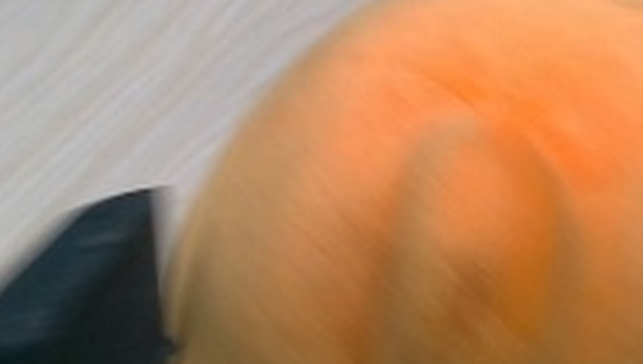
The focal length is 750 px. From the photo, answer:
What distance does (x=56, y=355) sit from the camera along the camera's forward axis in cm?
6.4

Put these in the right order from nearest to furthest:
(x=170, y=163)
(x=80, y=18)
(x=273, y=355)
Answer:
1. (x=273, y=355)
2. (x=170, y=163)
3. (x=80, y=18)

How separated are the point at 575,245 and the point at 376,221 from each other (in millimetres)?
25

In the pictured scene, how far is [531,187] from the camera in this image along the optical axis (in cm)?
9.0

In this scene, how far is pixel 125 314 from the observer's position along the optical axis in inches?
3.08

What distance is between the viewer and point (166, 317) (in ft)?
0.300

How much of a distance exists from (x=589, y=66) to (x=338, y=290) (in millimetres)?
45

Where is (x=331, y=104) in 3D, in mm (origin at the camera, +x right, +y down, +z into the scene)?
(1, -9, 90)

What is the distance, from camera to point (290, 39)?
29.9 centimetres

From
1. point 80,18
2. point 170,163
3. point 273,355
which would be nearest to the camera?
point 273,355

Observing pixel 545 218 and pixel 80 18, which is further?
pixel 80 18

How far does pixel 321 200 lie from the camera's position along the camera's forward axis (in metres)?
0.095

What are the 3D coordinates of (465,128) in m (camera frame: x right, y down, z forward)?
(0.018, -0.007, 0.093)

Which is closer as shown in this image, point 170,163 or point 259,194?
point 259,194

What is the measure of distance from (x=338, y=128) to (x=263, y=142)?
0.41 inches

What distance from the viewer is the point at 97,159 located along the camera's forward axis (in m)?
0.265

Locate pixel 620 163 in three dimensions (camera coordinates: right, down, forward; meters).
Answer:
(0.039, -0.002, 0.093)

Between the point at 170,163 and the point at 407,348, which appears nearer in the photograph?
the point at 407,348

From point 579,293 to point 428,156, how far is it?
0.025 metres

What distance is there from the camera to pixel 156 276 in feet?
0.285

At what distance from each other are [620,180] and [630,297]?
1.7 centimetres

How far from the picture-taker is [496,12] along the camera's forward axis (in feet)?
0.322

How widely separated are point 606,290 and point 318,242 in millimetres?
35
